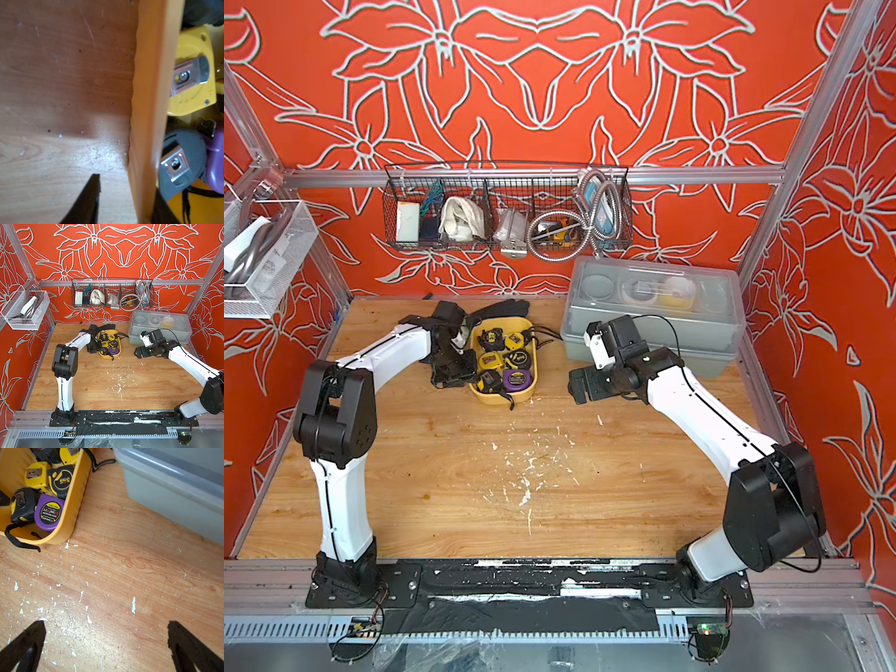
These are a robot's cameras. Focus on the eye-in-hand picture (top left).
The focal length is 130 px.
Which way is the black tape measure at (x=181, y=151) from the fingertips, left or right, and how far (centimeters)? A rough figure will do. Right by 5 cm.
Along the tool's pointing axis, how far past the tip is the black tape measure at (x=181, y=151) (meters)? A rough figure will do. 0.01 m.
